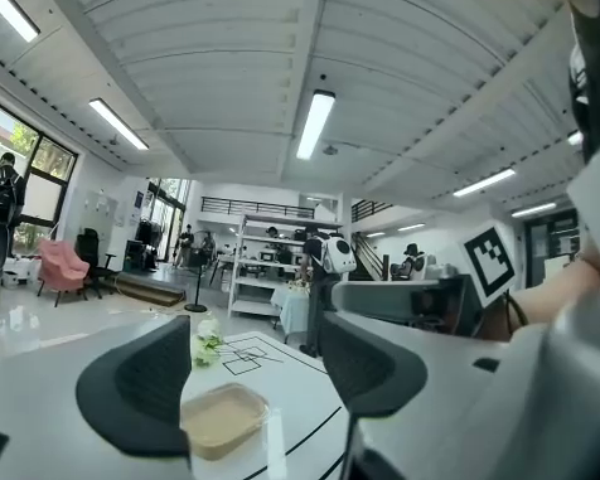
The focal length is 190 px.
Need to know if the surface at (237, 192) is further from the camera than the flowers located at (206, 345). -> yes
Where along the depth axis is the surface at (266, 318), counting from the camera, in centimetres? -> 306.7
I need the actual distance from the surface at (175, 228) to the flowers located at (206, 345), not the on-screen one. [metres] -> 4.777
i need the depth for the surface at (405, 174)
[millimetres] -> 3378
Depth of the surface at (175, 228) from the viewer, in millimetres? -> 4193
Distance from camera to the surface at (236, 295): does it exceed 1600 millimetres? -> yes
